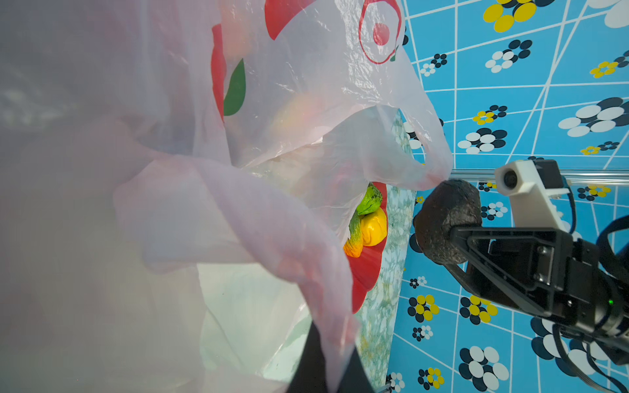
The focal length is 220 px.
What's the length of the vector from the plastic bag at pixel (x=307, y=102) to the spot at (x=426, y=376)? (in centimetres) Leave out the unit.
85.1
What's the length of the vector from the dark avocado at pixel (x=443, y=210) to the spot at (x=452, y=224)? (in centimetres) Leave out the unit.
1.4
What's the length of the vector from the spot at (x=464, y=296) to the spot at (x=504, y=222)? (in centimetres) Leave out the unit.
27.7
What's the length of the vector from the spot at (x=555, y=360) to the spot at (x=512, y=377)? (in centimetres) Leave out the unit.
11.2
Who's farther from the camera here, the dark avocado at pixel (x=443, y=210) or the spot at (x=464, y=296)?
spot at (x=464, y=296)
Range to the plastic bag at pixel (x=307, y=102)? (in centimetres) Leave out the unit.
17.6
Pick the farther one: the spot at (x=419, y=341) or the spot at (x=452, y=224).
spot at (x=419, y=341)
